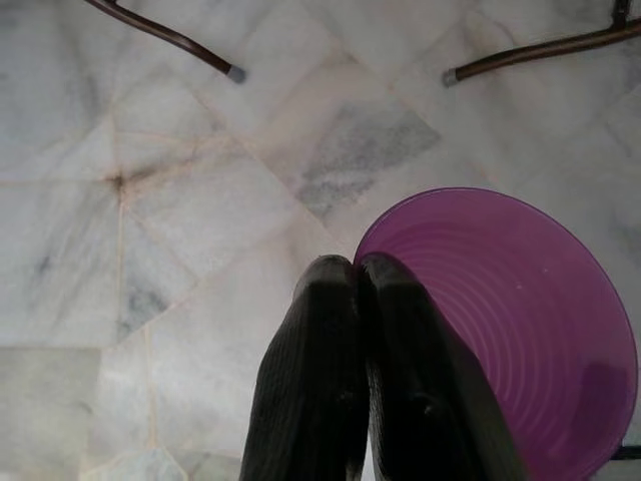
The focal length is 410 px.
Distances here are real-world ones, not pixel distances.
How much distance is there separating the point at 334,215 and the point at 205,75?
1.246 feet

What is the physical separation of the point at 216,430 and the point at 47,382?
0.339 meters

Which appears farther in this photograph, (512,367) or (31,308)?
(31,308)

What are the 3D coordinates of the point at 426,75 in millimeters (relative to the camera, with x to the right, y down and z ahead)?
(182, -297, 726)

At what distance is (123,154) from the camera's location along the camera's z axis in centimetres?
79.2

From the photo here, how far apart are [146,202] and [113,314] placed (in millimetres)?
213

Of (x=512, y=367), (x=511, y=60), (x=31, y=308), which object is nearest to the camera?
(x=512, y=367)

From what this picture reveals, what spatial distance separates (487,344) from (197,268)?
2.140 ft

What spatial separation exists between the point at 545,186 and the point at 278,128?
0.472 m

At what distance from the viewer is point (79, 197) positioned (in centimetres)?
79.4

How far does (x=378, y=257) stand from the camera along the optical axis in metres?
0.087

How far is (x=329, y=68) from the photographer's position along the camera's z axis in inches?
29.55

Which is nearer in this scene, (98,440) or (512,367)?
(512,367)

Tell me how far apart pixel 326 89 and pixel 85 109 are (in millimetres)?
497

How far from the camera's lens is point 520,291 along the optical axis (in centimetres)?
13.6

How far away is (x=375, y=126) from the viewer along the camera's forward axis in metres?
0.720

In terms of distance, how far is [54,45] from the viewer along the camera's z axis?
0.853 metres

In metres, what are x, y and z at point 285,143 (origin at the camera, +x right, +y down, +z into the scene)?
(-0.070, -0.177, 0.738)

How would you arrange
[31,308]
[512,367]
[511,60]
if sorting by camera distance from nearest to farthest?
[512,367] < [511,60] < [31,308]

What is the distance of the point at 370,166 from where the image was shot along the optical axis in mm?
710

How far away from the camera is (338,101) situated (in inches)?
29.00

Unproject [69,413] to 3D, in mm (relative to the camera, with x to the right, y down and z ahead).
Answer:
(-458, 308, 727)
